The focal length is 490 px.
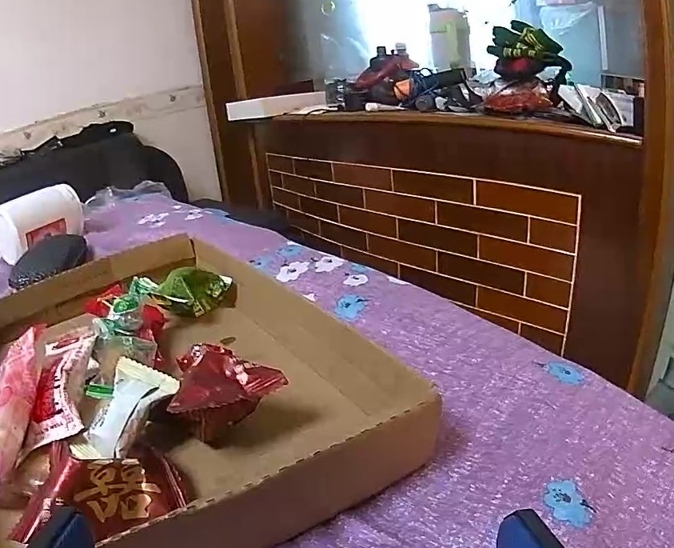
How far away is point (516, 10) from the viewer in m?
0.886

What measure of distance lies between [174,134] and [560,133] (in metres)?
1.547

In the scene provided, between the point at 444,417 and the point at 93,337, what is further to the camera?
the point at 93,337

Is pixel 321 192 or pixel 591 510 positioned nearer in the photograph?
pixel 591 510

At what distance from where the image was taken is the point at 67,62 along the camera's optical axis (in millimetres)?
1534

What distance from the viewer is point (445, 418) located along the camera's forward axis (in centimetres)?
21.9

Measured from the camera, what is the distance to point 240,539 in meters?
0.147

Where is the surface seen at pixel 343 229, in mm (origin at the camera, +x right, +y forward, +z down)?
(17, 1220, -112)

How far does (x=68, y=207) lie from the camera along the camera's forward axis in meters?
0.575

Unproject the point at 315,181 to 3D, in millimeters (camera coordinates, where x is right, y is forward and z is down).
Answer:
(-53, 1269, -243)

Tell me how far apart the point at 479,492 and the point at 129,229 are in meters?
0.552

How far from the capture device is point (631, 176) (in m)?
0.678

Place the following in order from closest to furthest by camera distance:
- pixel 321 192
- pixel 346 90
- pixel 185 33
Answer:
pixel 321 192 < pixel 346 90 < pixel 185 33

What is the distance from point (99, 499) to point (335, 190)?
1096 mm

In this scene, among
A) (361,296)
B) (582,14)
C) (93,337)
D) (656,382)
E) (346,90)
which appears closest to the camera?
(93,337)

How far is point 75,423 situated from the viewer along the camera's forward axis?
19.9 centimetres

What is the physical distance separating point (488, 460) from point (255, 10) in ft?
5.264

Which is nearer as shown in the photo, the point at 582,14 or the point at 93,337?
the point at 93,337

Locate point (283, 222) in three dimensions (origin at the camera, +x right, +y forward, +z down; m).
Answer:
(-0.153, 1.426, -0.153)

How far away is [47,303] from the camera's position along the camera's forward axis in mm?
356

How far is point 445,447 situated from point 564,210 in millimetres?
706

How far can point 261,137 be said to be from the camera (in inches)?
57.54

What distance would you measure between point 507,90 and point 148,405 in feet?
2.824
